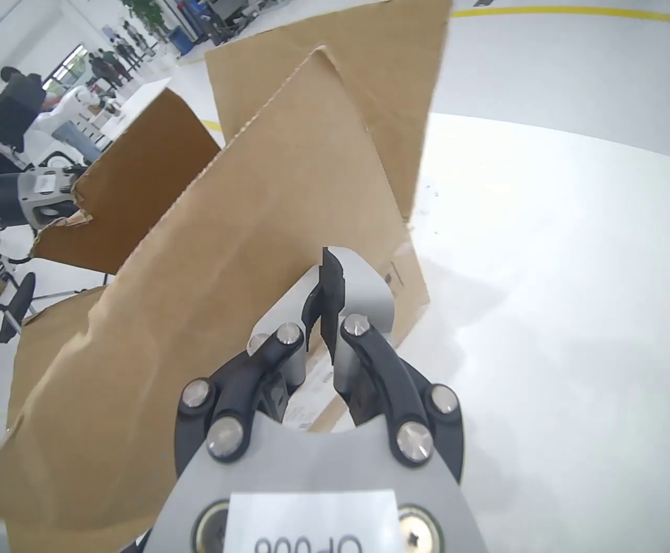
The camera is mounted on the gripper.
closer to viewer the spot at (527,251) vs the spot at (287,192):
The spot at (287,192)
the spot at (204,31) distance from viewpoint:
3894mm
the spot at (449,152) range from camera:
380mm
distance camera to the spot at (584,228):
253mm
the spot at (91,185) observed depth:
246mm
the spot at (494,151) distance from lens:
343mm
